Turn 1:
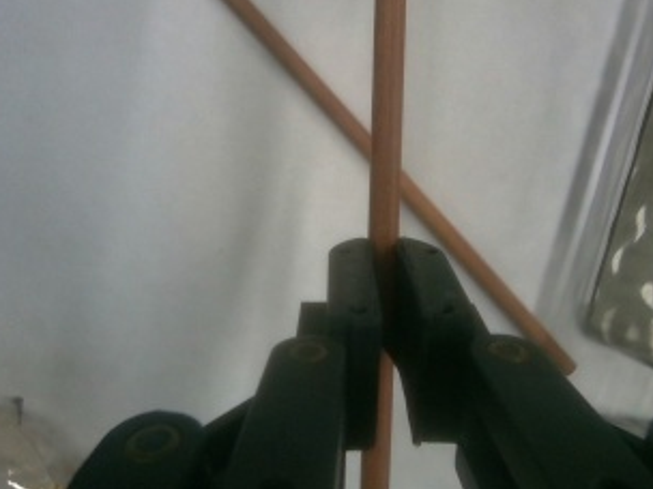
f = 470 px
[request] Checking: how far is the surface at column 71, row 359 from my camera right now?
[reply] 148 millimeters.
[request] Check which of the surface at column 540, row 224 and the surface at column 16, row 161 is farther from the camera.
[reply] The surface at column 540, row 224.
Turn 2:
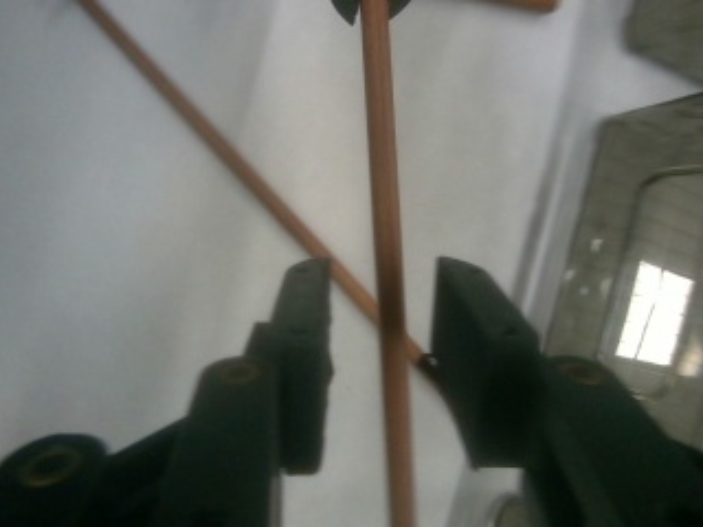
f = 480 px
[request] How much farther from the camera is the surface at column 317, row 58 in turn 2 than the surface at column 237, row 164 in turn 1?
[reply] 25 millimeters.
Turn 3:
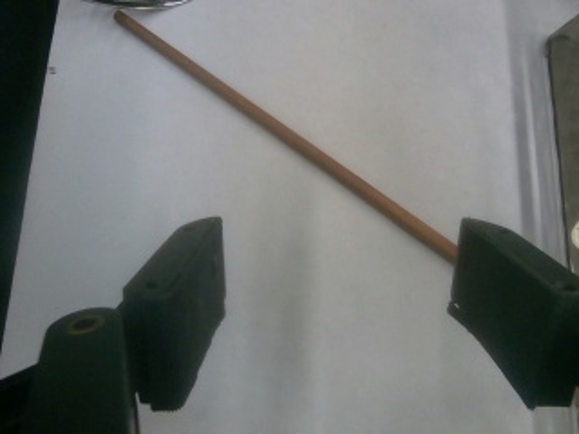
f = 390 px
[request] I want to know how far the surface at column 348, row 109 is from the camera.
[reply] 182 millimeters.
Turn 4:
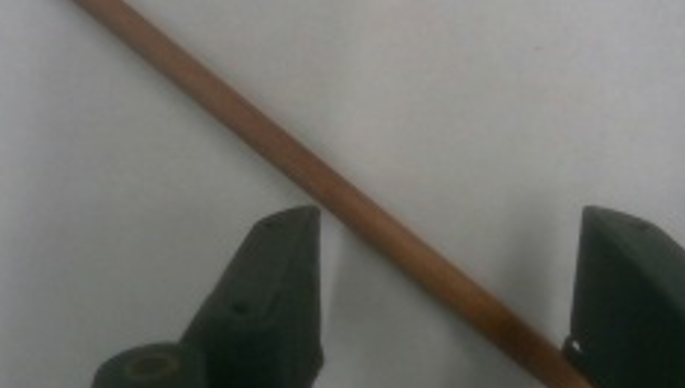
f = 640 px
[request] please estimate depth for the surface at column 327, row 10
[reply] 120 millimeters.
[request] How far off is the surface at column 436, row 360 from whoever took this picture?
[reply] 117 millimeters.
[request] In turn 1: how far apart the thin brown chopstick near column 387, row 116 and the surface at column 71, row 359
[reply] 126 millimeters.
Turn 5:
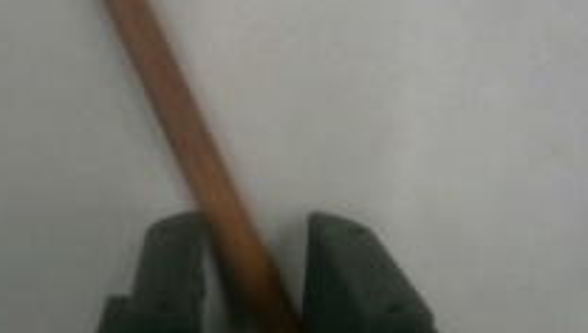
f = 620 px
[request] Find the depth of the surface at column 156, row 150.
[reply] 106 millimeters.
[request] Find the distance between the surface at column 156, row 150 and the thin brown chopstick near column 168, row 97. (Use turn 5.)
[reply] 9 millimeters.
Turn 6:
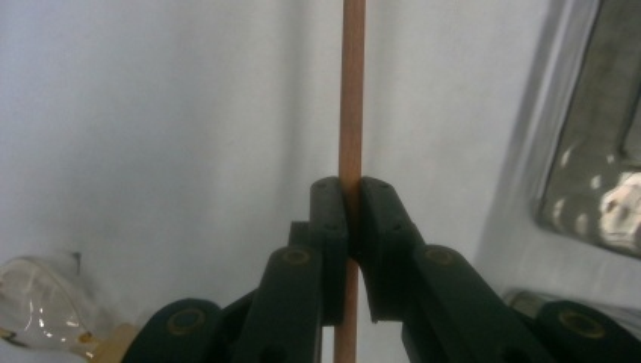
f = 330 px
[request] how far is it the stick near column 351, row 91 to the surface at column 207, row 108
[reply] 70 millimeters.
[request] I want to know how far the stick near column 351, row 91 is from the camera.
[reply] 88 millimeters.
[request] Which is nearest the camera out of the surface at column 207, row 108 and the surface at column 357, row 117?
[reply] The surface at column 357, row 117.
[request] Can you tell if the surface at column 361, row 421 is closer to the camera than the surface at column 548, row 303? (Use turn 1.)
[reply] Yes.
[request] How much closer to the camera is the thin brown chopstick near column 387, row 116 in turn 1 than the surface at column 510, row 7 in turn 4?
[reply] 35 millimeters.
